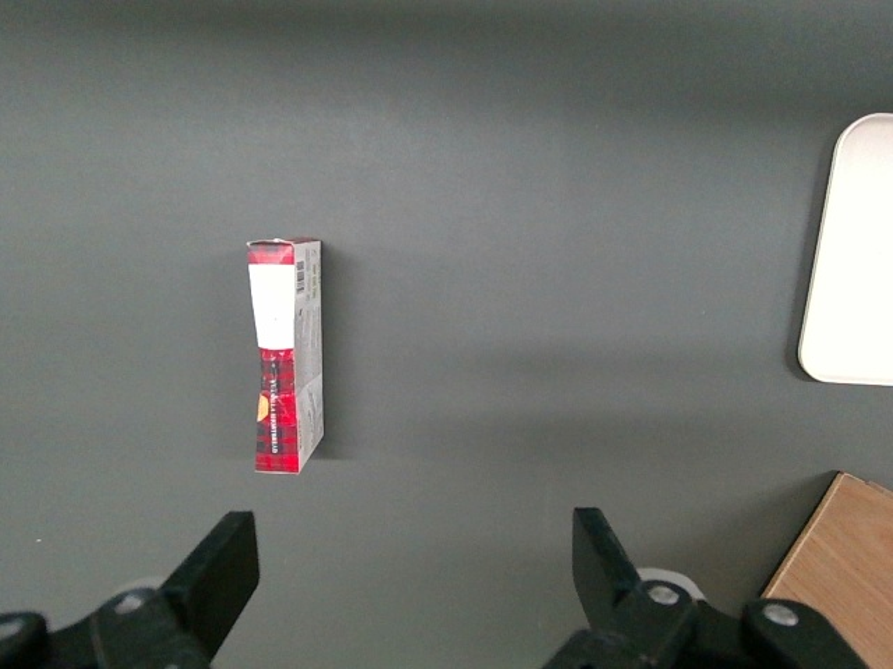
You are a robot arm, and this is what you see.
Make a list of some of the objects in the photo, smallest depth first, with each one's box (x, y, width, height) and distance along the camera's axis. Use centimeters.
- red and white box: [248, 238, 76, 236]; 43.5 cm
- brown wooden board: [763, 472, 130, 197]; 53.4 cm
- white plastic tray: [800, 114, 93, 271]; 54.4 cm

